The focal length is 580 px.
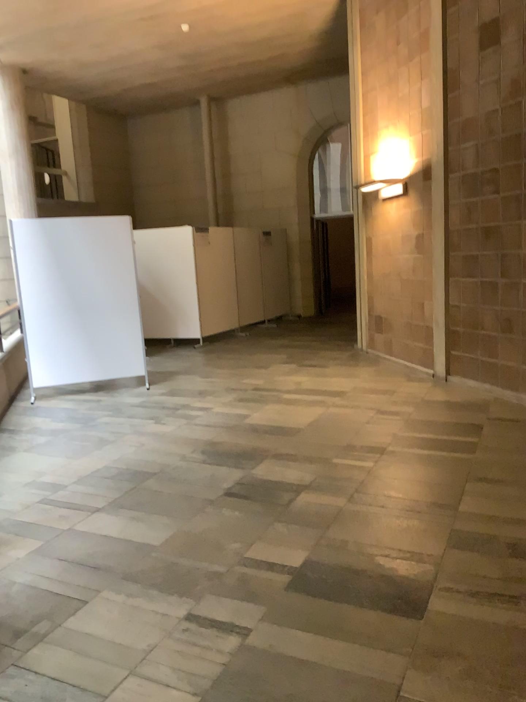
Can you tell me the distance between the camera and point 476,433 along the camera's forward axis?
14.3 feet

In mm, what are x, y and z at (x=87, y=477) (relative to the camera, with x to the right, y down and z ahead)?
(-1199, 870, 3957)

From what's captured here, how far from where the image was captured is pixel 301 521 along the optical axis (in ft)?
10.4

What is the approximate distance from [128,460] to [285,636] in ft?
7.47

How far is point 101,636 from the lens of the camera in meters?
2.29

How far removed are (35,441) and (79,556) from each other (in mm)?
2064

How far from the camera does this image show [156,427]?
495cm

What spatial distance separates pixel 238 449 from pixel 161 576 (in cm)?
172

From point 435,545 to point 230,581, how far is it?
1012mm

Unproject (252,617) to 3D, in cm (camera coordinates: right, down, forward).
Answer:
(-5, 109, 236)

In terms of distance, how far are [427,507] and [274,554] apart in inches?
37.7

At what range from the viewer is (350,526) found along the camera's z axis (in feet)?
10.1

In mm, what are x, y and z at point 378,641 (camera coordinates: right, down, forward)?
(427, 1095, 2180)

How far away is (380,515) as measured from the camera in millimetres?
3182

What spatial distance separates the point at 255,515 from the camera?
3.27 meters

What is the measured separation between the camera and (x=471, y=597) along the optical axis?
241 centimetres

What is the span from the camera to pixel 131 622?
93.3 inches
